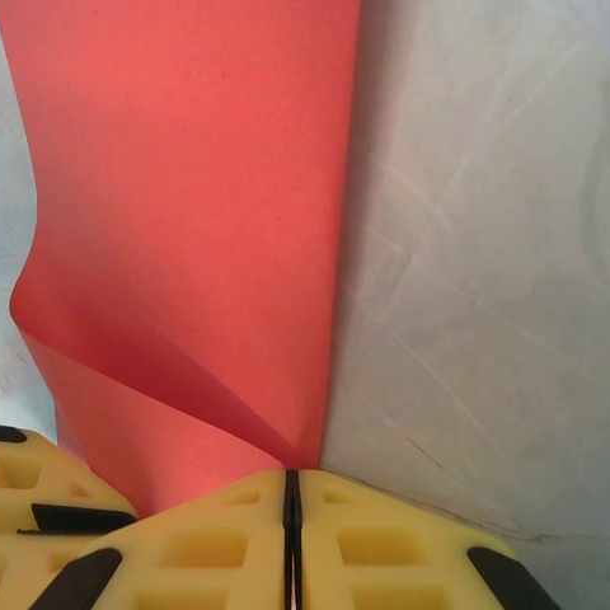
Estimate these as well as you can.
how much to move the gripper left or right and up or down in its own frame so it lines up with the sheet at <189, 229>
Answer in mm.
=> 20 left, 44 up
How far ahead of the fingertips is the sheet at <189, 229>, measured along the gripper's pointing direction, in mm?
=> 24
